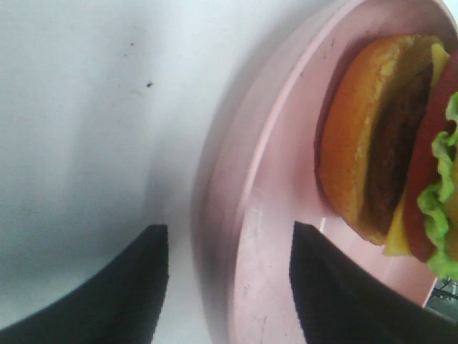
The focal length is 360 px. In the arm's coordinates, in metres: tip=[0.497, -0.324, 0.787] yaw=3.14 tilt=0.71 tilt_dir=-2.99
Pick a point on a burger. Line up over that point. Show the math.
Burger: at (386, 137)
Spot straight below the gripper: (198, 233)
Offset right in the picture ~ 0.069 m
Offset up in the picture ~ 0.033 m
Picture right, in the arm's axes = (cos(yaw), sin(yaw)) = (cos(3.14), sin(3.14)) = (-1.000, 0.002)
Picture up, in the arm's axes = (-sin(yaw), cos(yaw)) = (-0.002, -1.000)
Move = offset right * picture right + offset up * picture up = 0.069 * (-1.000, 0.002) + 0.033 * (-0.002, -1.000) = (-0.069, -0.033) m
Goal = tip + move = (0.497, -0.324) + (-0.069, -0.033) = (0.428, -0.357) m
Distance to move = sqrt((-0.069)**2 + (-0.033)**2) = 0.076 m
Lined up already (within 0.02 m)? 0.076 >= 0.02, so no
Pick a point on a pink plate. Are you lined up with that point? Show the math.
Pink plate: at (272, 236)
Spot straight below the gripper: (198, 233)
Offset right in the picture ~ 0.044 m
Offset up in the picture ~ -0.017 m
Picture right, in the arm's axes = (cos(yaw), sin(yaw)) = (cos(3.14), sin(3.14)) = (-1.000, 0.002)
Picture up, in the arm's axes = (-sin(yaw), cos(yaw)) = (-0.002, -1.000)
Move = offset right * picture right + offset up * picture up = 0.044 * (-1.000, 0.002) + (-0.017) * (-0.002, -1.000) = (-0.044, 0.017) m
Goal = tip + move = (0.497, -0.324) + (-0.044, 0.017) = (0.453, -0.307) m
Distance to move = sqrt((-0.044)**2 + 0.017**2) = 0.047 m
Lined up (within 0.02 m)? 0.047 >= 0.02, so no
